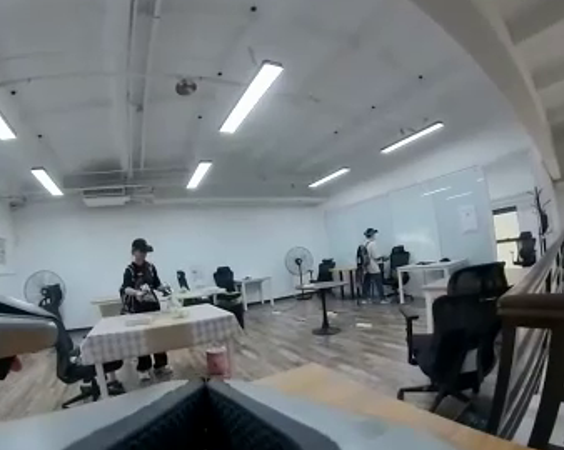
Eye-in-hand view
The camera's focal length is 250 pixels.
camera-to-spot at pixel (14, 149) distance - 8.3 feet.
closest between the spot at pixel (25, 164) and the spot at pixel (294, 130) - The spot at pixel (25, 164).
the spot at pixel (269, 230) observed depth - 23.4 feet.
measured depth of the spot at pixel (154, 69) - 9.0 feet.
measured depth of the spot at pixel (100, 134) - 10.9 feet.
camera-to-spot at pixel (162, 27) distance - 7.3 feet.
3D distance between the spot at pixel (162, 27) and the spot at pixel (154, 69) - 2.2 feet.
